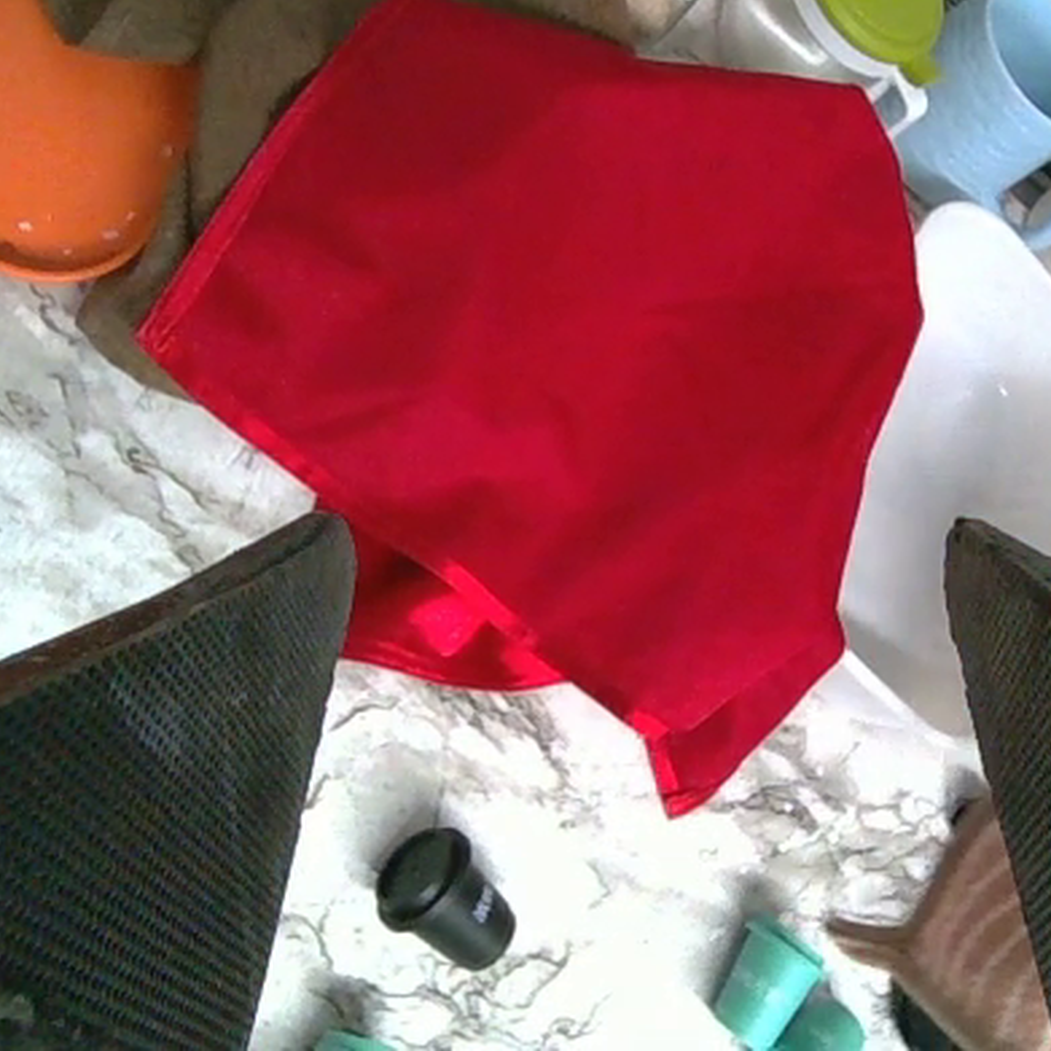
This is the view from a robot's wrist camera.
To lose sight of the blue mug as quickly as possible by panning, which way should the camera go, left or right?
Left
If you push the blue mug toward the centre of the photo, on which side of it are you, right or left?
Right
